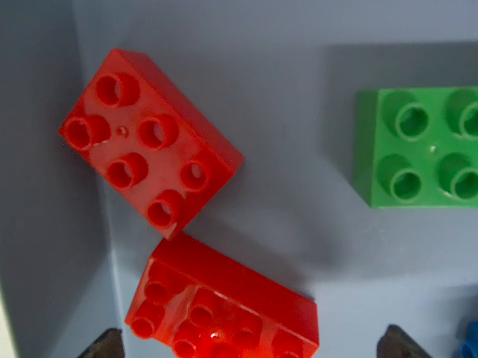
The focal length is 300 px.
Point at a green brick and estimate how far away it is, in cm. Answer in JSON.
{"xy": [453, 147], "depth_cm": 8.3}
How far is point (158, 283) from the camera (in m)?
0.10
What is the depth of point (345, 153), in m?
0.11
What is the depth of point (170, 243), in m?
0.11
